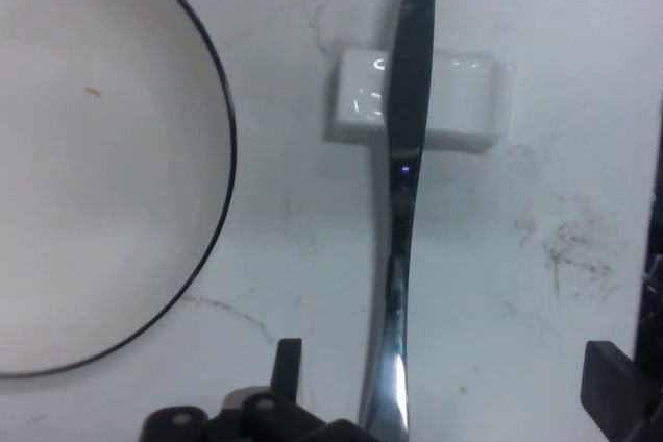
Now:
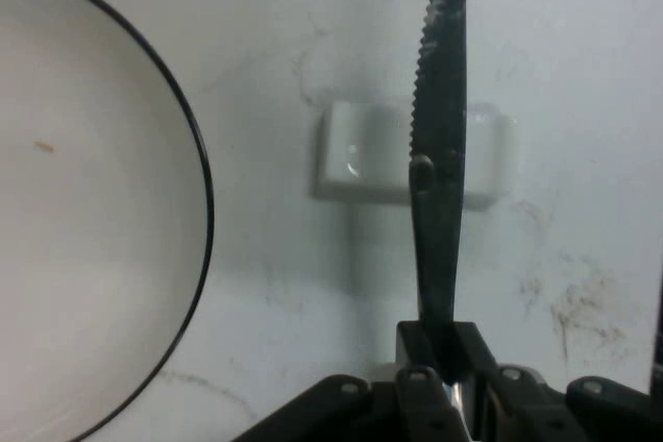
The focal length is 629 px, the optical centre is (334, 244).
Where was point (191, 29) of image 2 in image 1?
out of view
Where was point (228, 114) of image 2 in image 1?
[250, 64]
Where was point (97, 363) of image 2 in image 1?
[134, 286]
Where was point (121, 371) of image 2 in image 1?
[154, 293]
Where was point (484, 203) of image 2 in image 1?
[483, 146]
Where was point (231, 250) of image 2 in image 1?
[252, 189]
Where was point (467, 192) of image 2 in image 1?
[466, 134]
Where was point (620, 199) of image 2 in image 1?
[611, 144]
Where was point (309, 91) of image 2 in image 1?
[323, 43]
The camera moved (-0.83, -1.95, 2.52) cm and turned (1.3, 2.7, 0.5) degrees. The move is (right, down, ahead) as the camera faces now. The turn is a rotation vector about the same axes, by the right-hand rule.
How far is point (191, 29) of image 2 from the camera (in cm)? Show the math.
Match in image 1: out of view, so can't triangulate
Estimated depth ≈ 24.0 cm
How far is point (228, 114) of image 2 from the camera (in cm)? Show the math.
Match in image 1: (250, 64)
Lens distortion: small
Without the rotation = (250, 64) rotated by (-1.3, -2.7, -0.5) degrees = (219, 79)
Disparity in y = 79 - 114 = -35 px
Pixels from centre = 79 - 244 = -165 px
Depth = (focal length · move down - pixels from centre · move ahead) / disparity = (629 · (-1.95) - (-165) · 2.52) / (-35) = (-1226.55 - (-415.8)) / (-35) = -810.75 / (-35) = 23.2 cm
